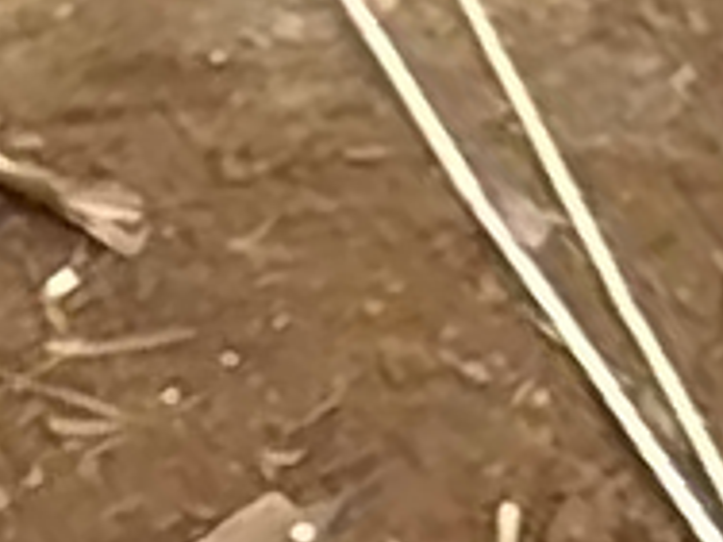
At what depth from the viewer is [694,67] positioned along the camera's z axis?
139.3cm

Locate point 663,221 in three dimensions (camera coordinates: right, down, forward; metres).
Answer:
(0.172, -0.028, 1.296)

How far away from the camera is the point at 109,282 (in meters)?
1.247

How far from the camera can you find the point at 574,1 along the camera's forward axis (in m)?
1.419

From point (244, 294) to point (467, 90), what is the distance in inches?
8.49

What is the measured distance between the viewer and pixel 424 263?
1260mm

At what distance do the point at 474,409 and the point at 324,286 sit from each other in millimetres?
126

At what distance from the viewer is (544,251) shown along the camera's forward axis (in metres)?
1.267

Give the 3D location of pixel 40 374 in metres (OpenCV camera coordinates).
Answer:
(-0.173, 0.056, 1.199)

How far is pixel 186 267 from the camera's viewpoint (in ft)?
4.119

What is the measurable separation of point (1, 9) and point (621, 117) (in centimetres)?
38.0

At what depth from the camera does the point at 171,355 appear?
47.75 inches

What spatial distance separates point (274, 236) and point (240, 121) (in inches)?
3.76

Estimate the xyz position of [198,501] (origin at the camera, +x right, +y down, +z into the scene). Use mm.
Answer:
(-83, 117, 1136)

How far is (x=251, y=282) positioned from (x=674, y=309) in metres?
0.235

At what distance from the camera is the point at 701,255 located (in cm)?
128.5

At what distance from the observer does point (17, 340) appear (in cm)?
121.7
